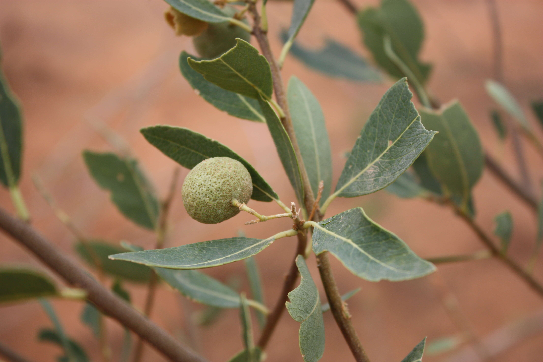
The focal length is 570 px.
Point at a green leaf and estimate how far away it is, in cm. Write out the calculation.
Pixel: (198, 253)
Edges: (109, 258), (273, 240)
Span in pixels = sqrt((273 - 109)^2 + (258 - 240)^2) = 165 px
True span ≈ 4.4 cm
Distance from the camera = focal length * true span / span in pixels = 570 * 4.4 / 165 = 15.2 cm
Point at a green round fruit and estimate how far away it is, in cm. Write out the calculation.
Pixel: (216, 189)
Edges: (187, 211), (245, 167)
Span in pixels = sqrt((245 - 187)^2 + (211 - 167)^2) = 73 px
True span ≈ 2.0 cm
Distance from the camera = focal length * true span / span in pixels = 570 * 2.0 / 73 = 15.6 cm
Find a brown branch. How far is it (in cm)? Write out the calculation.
Pixel: (283, 295)
Edges: (262, 349), (306, 234)
Span in pixels = sqrt((306 - 262)^2 + (349 - 234)^2) = 123 px
True span ≈ 4.0 cm
Distance from the camera = focal length * true span / span in pixels = 570 * 4.0 / 123 = 18.5 cm
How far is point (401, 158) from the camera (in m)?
0.154
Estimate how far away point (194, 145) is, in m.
0.171
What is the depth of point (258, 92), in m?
0.167
